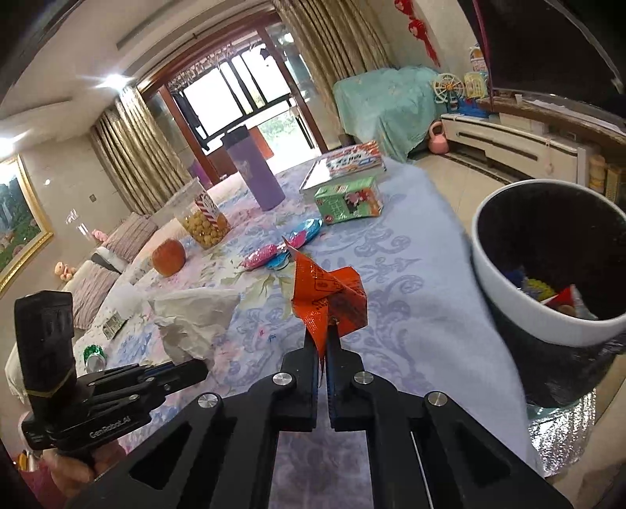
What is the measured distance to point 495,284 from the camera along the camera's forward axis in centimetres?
14.0

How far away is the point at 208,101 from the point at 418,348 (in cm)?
413.3

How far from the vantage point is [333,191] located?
0.319m

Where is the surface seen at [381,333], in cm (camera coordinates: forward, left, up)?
(18.2, -4.9, -5.0)

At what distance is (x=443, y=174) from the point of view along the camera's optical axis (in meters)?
1.289

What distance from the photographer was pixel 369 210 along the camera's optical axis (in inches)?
11.86

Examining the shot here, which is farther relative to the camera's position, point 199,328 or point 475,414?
point 199,328

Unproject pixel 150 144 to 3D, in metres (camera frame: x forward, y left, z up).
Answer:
(1.861, 1.807, 1.338)

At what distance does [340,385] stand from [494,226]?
0.234 m

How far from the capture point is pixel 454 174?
4.054 feet

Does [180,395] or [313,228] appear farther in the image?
[313,228]

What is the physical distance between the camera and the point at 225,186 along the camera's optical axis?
180.2 cm

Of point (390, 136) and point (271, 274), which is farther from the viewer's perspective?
point (390, 136)

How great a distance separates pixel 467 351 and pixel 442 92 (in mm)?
1851

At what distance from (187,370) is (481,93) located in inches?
70.15

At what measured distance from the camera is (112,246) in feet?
5.052

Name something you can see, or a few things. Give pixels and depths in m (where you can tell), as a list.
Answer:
- bin [547, 317]
- orange snack wrapper [329, 302]: 0.133 m

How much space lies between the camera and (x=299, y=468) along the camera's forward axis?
0.122 metres
